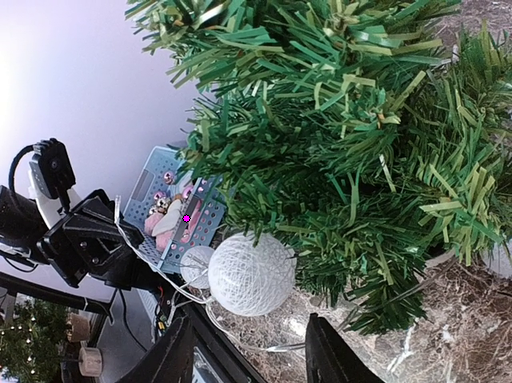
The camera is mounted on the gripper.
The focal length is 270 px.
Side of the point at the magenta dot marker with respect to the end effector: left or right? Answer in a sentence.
In the photo, the point at the magenta dot marker is found to the left of the gripper.

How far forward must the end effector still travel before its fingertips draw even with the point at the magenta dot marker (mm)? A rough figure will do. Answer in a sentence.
To be level with the point at the magenta dot marker, the gripper must still advance 300 millimetres.

